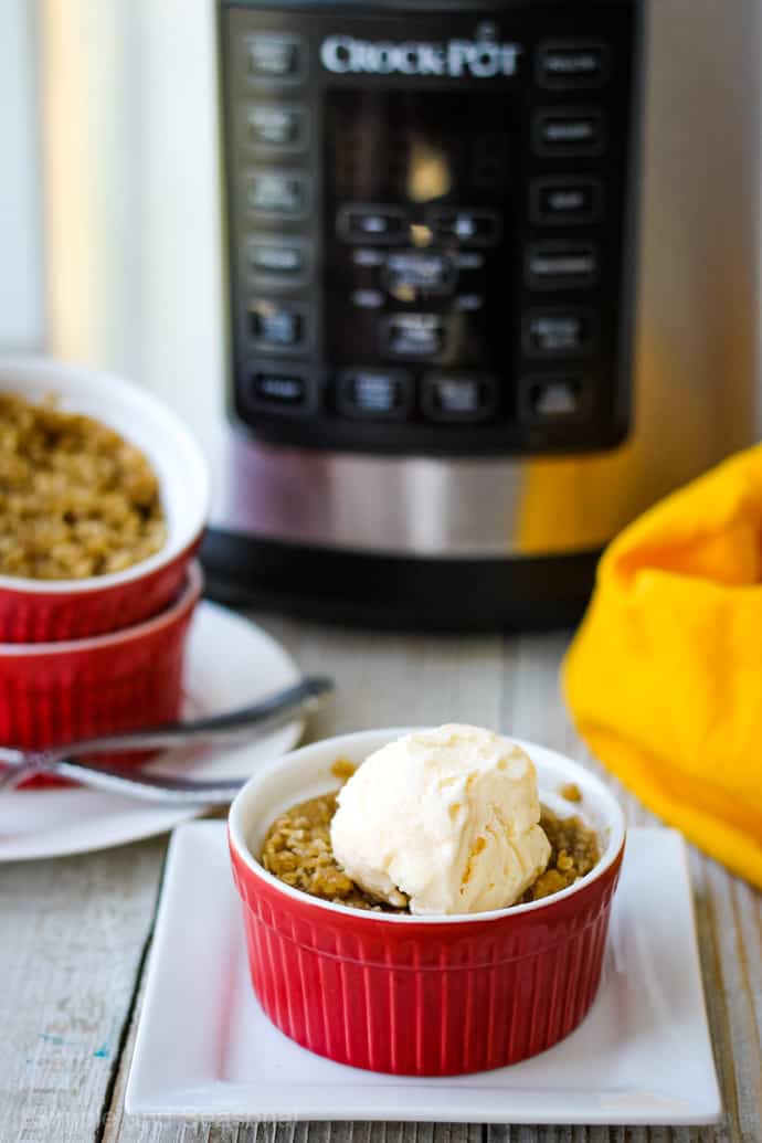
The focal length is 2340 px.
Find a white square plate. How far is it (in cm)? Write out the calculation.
Pixel: (551, 1087)
Edge pixels: (144, 1014), (706, 1023)
Apparent span = √((706 - 144)² + (1023 - 1014)²) = 562 px
Actual span ≈ 13.8 cm
Distance from the camera = focal length × actual span / apparent span = 2340 × 13.8 / 562 = 57.5 cm
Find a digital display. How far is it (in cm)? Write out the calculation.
Pixel: (420, 145)
Edge pixels: (328, 143), (516, 148)
Apparent span = √((516 - 328)² + (148 - 143)²) = 188 px
Actual span ≈ 6.1 cm
Distance from the camera = focal length × actual span / apparent span = 2340 × 6.1 / 188 = 75.9 cm
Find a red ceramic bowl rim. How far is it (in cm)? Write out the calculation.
Pixel: (443, 919)
Edge pixels: (228, 826), (622, 840)
Apparent span = √((622 - 228)² + (840 - 826)²) = 394 px
Actual span ≈ 10.0 cm
Distance from the camera = focal length × actual span / apparent span = 2340 × 10.0 / 394 = 59.4 cm
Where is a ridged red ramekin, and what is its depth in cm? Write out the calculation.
Pixel: (422, 956)
Edge pixels: (243, 916), (600, 974)
Apparent span = √((600 - 243)² + (974 - 916)²) = 362 px
Actual span ≈ 8.7 cm
Distance from the camera = focal length × actual span / apparent span = 2340 × 8.7 / 362 = 56.2 cm
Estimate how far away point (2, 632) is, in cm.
69.0
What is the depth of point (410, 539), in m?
0.809
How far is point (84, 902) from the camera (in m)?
0.671
